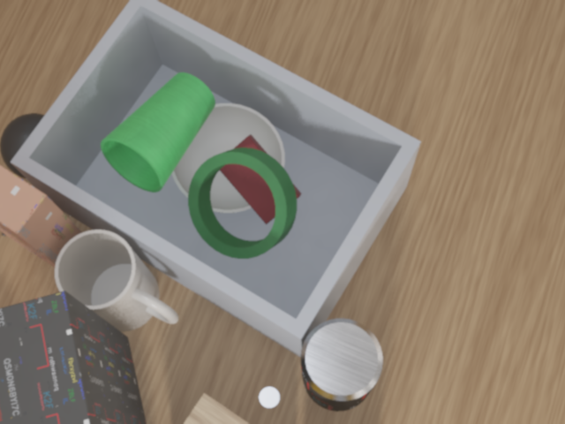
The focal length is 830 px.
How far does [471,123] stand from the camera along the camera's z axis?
2.809ft

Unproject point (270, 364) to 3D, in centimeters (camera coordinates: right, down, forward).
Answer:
(-1.1, 14.4, 79.0)

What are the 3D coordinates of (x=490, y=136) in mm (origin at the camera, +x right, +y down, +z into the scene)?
(211, -77, 851)

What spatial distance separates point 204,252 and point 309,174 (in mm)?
131

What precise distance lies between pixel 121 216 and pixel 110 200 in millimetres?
135

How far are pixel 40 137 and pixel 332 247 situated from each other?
0.966 ft

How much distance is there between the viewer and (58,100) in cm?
74.9

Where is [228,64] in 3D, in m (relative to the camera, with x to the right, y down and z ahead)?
(-0.051, -0.139, 0.781)

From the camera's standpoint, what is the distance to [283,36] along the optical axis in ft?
2.933

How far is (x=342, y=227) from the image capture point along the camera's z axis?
32.47 inches

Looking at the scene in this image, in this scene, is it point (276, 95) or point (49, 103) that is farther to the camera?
point (49, 103)

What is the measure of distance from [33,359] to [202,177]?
23.2cm

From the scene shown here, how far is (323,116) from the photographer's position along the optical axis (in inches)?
30.03

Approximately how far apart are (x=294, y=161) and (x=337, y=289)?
0.166m

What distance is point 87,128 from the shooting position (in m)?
0.806

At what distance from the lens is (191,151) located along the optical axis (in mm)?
814

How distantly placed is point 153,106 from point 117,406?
260mm

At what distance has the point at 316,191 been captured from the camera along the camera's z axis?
837mm

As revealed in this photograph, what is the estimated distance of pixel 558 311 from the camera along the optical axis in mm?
796
